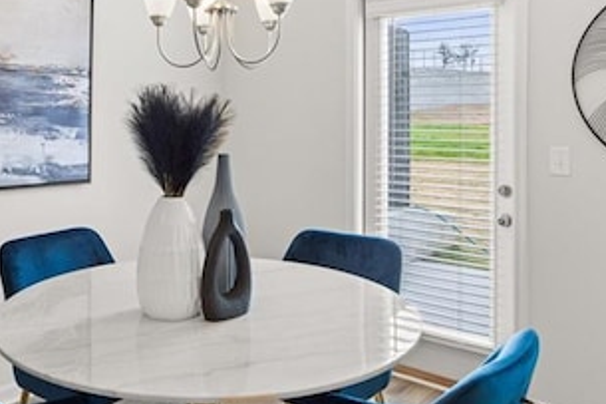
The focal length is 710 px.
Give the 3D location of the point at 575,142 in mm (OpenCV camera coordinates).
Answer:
(1074, -228, 3061)

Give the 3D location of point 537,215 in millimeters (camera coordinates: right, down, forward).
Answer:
(974, 69, 3168)

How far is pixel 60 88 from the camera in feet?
10.2

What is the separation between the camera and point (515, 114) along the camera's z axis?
3215mm

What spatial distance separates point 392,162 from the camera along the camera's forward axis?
3697 mm

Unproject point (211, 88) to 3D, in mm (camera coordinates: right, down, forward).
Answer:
(-538, -651, 4140)

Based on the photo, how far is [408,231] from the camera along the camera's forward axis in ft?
12.0

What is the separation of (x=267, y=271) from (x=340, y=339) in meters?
0.72

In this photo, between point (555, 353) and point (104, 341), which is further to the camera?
point (555, 353)

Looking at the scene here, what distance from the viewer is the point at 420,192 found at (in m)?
3.61

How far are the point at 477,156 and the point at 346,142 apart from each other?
26.3 inches

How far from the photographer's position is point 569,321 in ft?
10.2

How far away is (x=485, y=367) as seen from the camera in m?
1.31

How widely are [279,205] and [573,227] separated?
1.54m

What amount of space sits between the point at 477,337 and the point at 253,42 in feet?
6.54

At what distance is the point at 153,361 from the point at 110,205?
2.11m

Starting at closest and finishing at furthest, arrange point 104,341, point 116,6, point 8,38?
point 104,341 → point 8,38 → point 116,6

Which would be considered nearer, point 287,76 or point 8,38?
point 8,38

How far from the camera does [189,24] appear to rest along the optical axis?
3.97 meters

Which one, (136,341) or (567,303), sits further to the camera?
(567,303)

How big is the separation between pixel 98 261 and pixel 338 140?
1.55m

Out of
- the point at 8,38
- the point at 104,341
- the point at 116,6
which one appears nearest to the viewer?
the point at 104,341

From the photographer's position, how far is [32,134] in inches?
118
